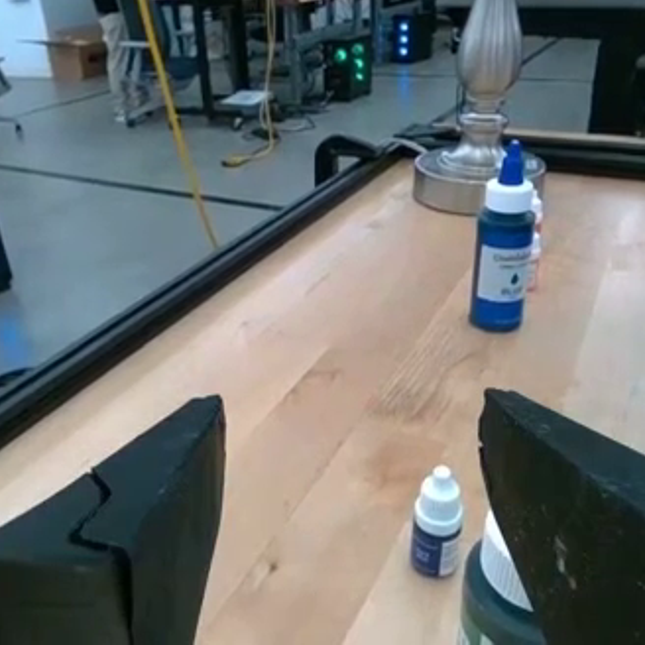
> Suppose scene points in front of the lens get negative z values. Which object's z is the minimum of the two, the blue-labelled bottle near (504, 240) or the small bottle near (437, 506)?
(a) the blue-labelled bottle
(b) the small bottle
a
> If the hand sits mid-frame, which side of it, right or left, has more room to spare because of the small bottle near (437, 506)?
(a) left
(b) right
a
